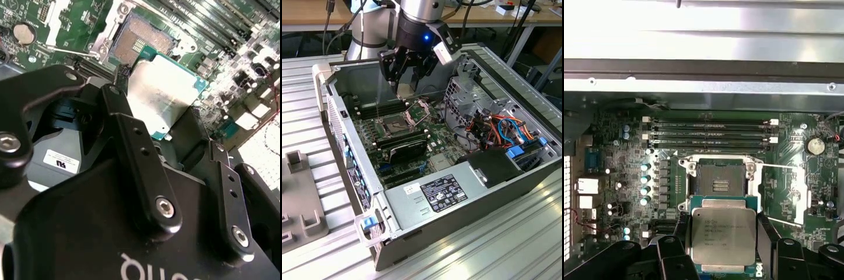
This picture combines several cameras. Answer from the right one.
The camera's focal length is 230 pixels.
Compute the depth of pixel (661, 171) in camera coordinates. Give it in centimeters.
28 centimeters
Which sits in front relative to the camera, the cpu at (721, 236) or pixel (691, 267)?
Pixel (691, 267)
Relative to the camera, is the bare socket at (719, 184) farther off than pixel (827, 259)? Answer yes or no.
Yes
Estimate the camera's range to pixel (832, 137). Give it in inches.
11 inches
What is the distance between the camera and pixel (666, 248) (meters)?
0.10 meters
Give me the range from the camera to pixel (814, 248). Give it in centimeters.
28 centimeters
